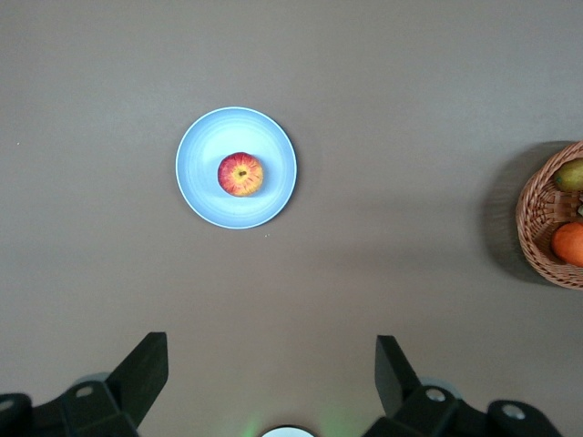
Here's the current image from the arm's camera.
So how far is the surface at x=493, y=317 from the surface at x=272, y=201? About 45.4 cm.
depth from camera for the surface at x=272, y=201 About 59.7 cm.
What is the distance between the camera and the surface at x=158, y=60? About 57.3 cm.
